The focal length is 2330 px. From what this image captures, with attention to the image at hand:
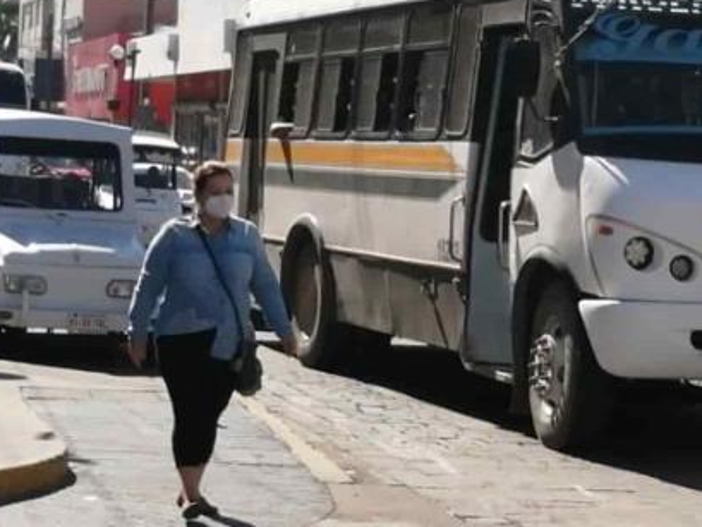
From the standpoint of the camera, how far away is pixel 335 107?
1822 centimetres

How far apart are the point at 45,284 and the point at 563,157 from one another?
19.9 ft

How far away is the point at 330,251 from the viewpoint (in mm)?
17975

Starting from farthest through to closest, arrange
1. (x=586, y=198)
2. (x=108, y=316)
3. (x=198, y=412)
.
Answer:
(x=108, y=316), (x=586, y=198), (x=198, y=412)

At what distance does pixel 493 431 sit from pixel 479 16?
8.92 ft

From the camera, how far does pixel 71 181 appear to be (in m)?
19.5

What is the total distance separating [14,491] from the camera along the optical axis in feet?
36.6

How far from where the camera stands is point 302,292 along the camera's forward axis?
18.9 m

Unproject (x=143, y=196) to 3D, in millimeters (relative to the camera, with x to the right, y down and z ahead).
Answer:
(-2519, -812, 28303)

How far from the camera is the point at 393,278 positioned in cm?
1645

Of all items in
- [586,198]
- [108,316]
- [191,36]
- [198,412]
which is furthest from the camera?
[191,36]

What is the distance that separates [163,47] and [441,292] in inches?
2412

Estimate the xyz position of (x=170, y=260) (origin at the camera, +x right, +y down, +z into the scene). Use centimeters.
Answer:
(-83, -2, 1071)

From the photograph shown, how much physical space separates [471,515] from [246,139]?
963cm

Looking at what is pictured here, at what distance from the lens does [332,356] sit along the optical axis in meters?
18.2

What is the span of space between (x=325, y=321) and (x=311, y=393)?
54.5 inches

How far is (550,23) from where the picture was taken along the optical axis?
13761mm

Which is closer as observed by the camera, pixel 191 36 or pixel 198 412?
pixel 198 412

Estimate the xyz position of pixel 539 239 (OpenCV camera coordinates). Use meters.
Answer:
(1.10, -0.14, 13.53)

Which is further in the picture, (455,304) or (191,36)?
(191,36)

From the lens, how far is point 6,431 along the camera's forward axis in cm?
1263

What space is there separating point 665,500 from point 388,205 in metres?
4.99

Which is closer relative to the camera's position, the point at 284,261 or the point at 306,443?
the point at 306,443
